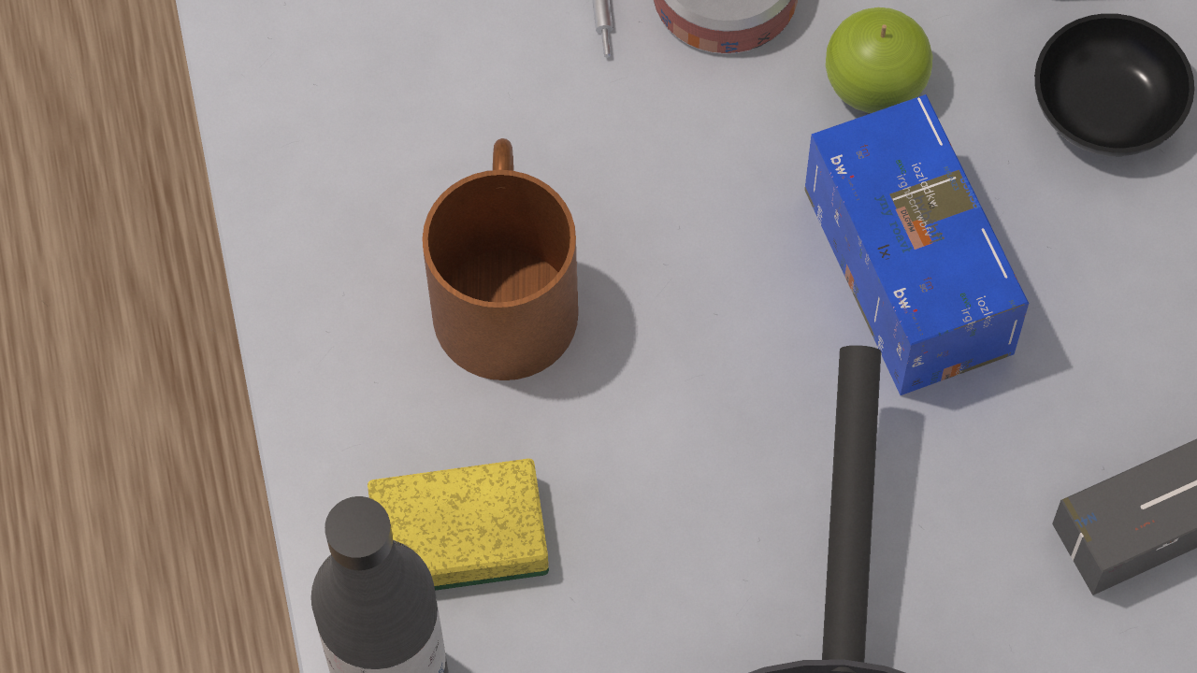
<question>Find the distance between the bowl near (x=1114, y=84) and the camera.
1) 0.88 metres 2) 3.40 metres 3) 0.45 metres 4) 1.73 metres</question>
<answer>4</answer>
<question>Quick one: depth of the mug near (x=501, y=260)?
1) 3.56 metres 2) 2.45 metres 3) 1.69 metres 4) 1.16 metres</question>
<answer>3</answer>
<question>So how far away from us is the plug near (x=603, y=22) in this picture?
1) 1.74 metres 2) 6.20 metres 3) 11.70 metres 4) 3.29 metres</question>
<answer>1</answer>
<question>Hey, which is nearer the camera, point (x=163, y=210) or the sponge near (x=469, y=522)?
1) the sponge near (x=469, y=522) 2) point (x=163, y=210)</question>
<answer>1</answer>
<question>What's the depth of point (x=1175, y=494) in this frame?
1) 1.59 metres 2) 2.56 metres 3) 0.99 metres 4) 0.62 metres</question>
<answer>1</answer>
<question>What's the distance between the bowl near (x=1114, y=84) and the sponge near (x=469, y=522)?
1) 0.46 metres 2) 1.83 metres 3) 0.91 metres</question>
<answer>1</answer>
